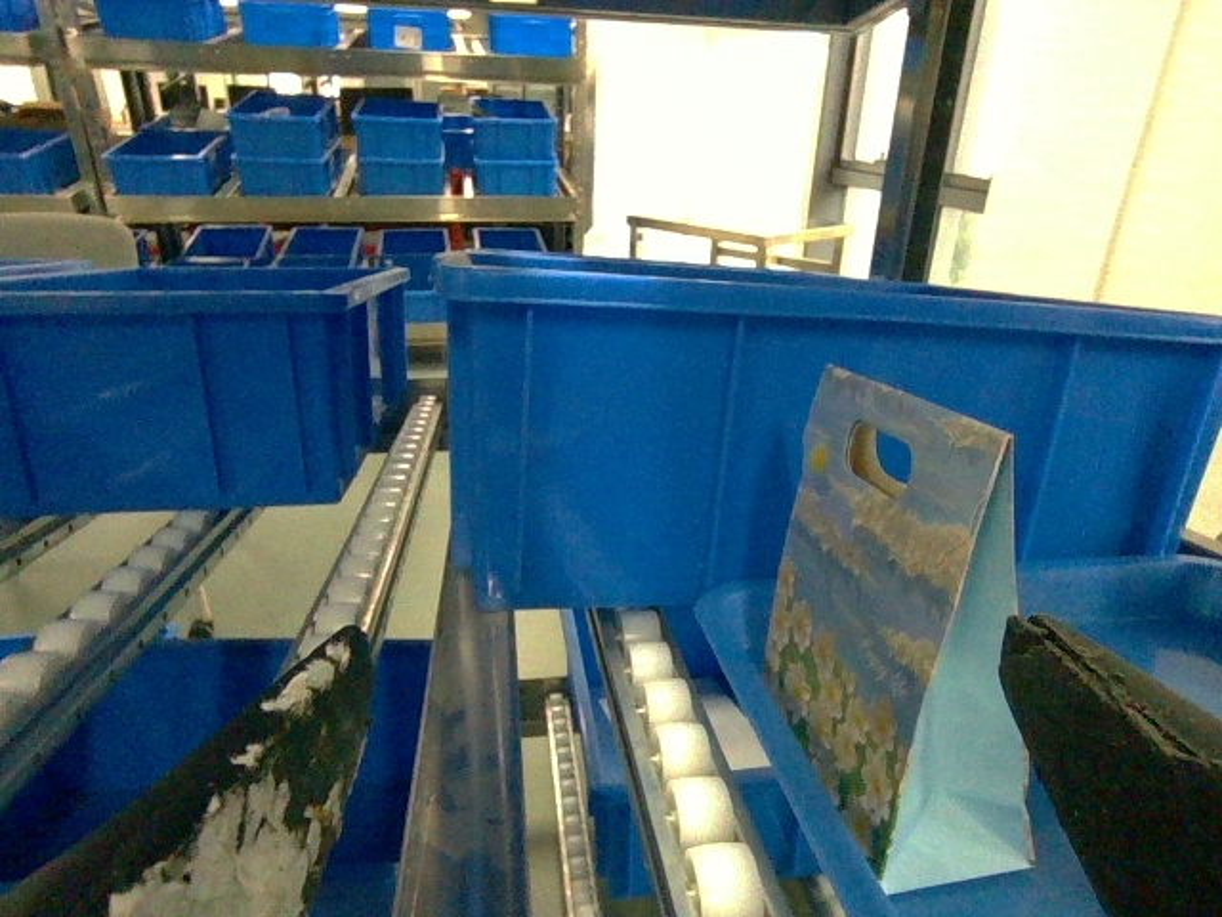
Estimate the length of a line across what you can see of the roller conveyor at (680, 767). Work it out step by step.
Actual span ≈ 4.2 cm
Opposite edges: (631, 789), (721, 751)
Span in pixels = sqrt((721 - 631)^2 + (789 - 751)^2) = 98 px
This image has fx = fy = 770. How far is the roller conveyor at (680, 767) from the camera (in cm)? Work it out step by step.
Depth = focal length * actual span / span in pixels = 770 * 4.2 / 98 = 33.0 cm
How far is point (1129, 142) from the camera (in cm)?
141.9
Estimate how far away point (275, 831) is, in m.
0.076
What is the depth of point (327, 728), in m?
0.085
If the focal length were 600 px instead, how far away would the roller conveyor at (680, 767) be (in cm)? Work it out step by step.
Depth = focal length * actual span / span in pixels = 600 * 4.2 / 98 = 25.7 cm
